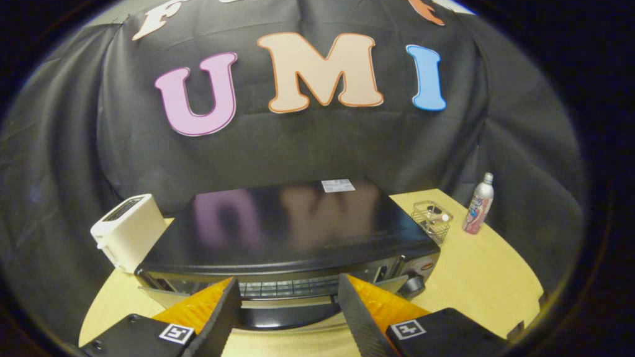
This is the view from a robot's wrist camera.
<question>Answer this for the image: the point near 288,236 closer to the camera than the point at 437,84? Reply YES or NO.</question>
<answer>YES</answer>
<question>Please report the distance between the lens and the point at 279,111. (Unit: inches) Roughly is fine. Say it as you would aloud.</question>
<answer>Twenty-two inches</answer>
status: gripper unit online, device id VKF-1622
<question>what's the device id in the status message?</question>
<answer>it's VKF-1622</answer>
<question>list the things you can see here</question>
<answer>a black toaster oven, a white toaster-like appliance, a wire basket, a bottle, a table, a black cloth, colorful letters and two gripper jaws.</answer>
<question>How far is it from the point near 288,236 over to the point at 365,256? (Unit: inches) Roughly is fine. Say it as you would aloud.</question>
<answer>Three inches</answer>
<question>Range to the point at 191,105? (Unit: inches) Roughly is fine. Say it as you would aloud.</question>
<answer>Twenty inches</answer>
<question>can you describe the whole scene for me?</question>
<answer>a black toaster oven sits on a yellowish table with a white appliance to its left and a small wire basket and a bottle to its right. behind it hangs a dark cloth with big letters, including a purple u, a peach m and a blue i. two gripper jaws with orange inner sides reach in from the bottom.</answer>
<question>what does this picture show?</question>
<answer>a gripper's two jaws are in front of a black toaster oven on a light yellow table, with a black cloth with colorful letters behind it.</answer>
